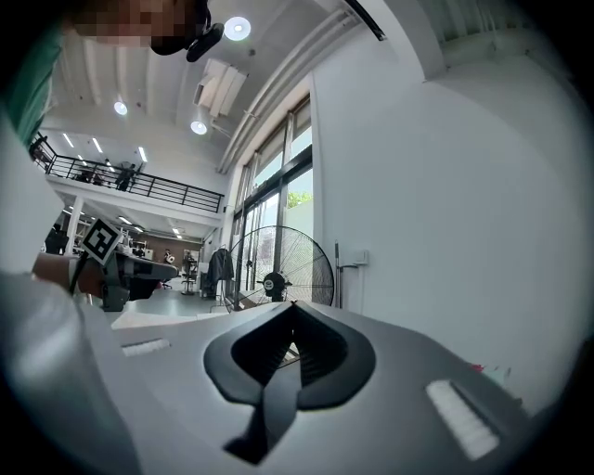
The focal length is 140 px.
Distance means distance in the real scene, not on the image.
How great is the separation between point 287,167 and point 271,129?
6.747 feet

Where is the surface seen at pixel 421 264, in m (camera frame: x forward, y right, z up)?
(0.503, 0.588, -0.150)

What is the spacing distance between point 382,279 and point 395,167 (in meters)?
0.627

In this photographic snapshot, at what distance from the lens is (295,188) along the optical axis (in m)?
2.022

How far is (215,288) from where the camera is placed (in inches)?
139.93

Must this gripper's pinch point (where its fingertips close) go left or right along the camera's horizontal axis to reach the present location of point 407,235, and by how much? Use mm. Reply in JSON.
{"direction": "right", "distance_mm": 566}

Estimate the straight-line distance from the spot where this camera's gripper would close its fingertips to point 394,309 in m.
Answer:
0.750

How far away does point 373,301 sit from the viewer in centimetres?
64.7

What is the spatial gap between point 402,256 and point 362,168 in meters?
0.602

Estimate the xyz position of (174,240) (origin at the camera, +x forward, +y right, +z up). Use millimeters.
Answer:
(5257, -5416, -394)

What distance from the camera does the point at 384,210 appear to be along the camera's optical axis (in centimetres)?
68.9

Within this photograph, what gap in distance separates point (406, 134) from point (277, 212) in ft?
5.839

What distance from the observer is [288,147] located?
91.44 inches

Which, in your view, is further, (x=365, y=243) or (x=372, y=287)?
(x=365, y=243)

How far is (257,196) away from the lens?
282.8 cm

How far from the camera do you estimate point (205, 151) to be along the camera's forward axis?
14.872 feet

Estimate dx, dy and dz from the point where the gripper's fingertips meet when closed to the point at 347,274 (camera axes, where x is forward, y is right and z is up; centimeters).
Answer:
(69.3, 33.4, -20.1)

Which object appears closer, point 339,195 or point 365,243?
point 365,243

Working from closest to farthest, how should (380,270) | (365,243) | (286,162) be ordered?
1. (380,270)
2. (365,243)
3. (286,162)

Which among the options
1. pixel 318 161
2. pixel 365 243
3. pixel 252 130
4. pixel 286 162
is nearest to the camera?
pixel 365 243

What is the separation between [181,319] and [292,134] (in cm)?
406.2

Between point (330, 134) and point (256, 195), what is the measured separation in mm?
2065

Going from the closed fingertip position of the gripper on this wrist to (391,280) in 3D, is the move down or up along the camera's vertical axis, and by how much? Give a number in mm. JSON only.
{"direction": "down", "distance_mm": 191}

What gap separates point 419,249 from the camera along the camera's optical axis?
0.525 m

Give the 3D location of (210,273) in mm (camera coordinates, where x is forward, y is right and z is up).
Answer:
(2977, -1965, -974)

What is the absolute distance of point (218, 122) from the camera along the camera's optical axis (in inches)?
135.35

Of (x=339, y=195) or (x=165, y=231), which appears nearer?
(x=339, y=195)
